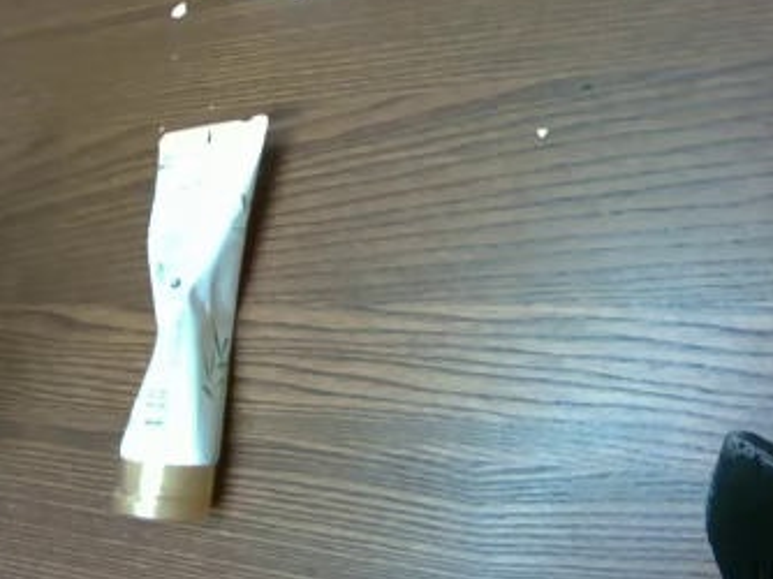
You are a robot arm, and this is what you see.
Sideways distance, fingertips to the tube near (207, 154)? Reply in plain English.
Should be 8.3 cm to the left.
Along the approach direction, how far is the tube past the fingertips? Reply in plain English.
Around 34.5 cm forward.
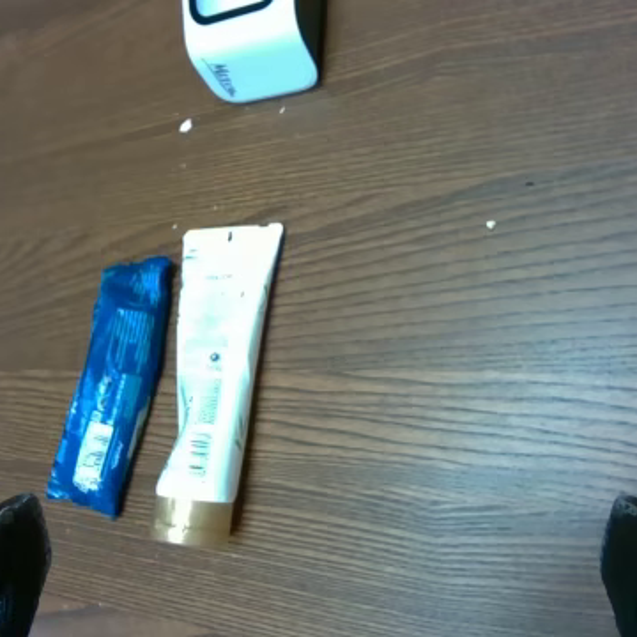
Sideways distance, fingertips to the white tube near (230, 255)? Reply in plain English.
Should be 6.6 cm to the left.
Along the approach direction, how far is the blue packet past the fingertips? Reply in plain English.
Around 26.1 cm forward.
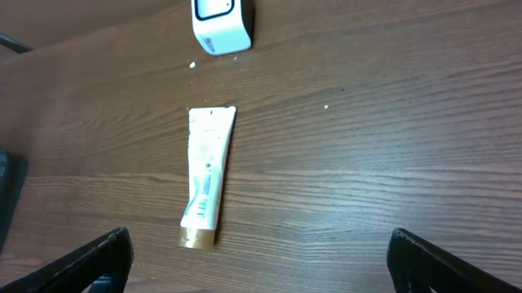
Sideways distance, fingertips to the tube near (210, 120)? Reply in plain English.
Should be 7.8 cm to the left.
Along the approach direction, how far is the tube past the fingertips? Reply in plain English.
Around 32.7 cm forward.
